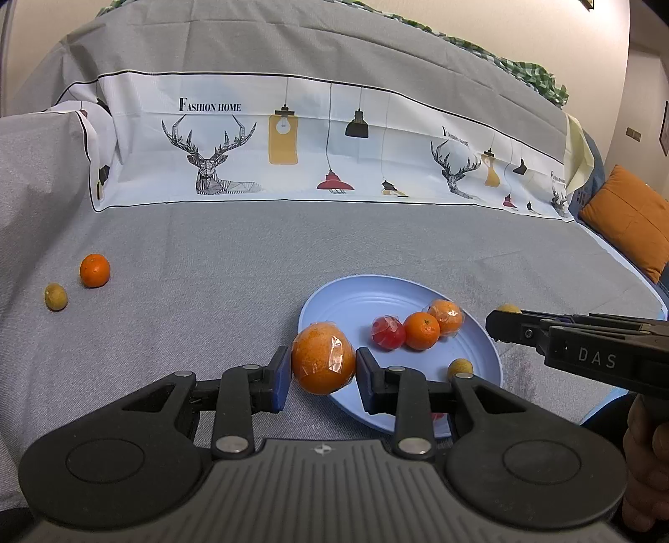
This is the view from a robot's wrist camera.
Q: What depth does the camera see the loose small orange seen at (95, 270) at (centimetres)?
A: 27
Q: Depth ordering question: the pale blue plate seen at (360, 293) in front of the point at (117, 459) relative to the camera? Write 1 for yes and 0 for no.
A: 0
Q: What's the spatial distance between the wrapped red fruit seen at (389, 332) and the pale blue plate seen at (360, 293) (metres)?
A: 0.07
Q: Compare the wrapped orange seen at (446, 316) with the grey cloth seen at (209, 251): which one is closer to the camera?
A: wrapped orange
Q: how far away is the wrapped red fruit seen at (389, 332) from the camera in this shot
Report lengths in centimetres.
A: 28
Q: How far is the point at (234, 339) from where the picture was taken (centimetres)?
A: 27
